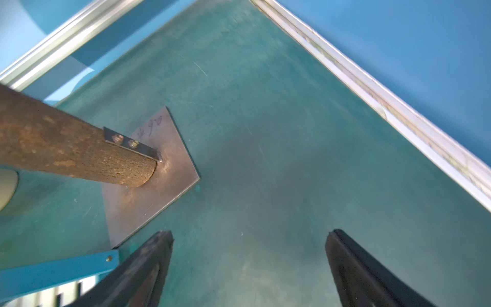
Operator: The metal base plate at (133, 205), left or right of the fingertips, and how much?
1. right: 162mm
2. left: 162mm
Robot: 2
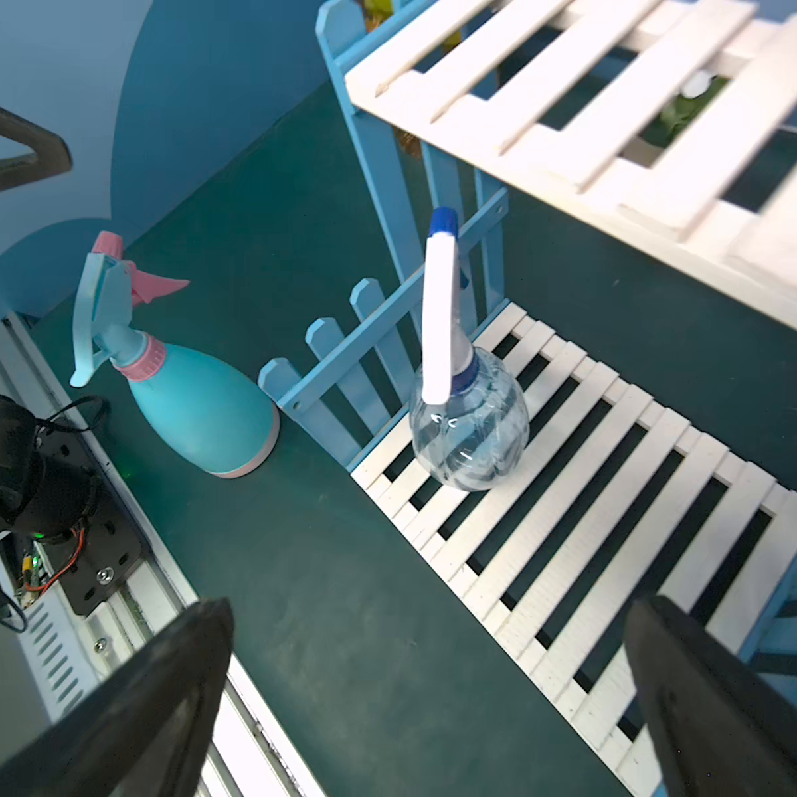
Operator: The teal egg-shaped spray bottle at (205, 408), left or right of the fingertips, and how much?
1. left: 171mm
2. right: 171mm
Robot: 1
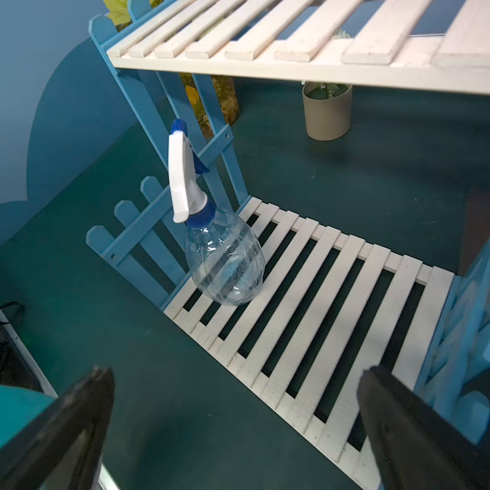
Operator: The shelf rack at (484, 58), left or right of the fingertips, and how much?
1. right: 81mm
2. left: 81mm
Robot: 1
